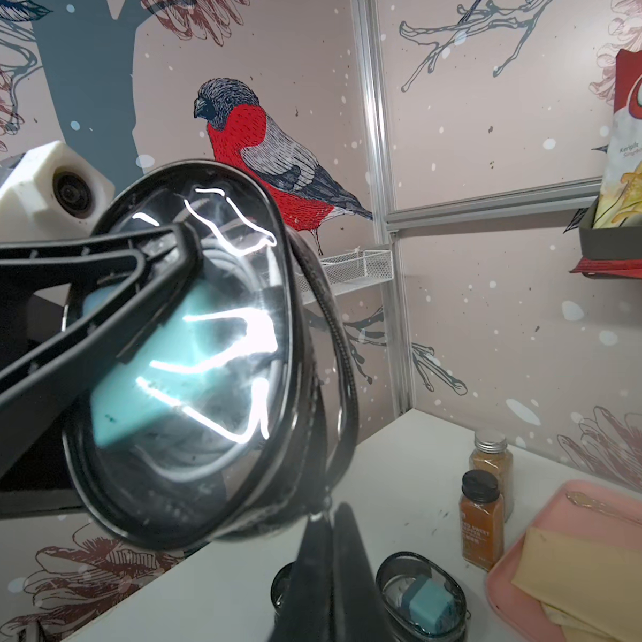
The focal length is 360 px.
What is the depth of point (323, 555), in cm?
7.5
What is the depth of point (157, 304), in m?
0.095
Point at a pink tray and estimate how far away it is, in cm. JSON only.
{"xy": [564, 518], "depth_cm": 50.0}
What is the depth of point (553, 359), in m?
0.625
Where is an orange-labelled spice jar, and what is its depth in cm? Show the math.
Location: (481, 511)
Endpoints: (461, 521), (504, 518)
Size in the image = sqrt((504 - 461)^2 + (521 - 518)^2) = 43 px
Physical size ≈ 5.1 cm
Depth = focal length * physical size / size in the image = 360 * 5.1 / 43 = 42.7 cm
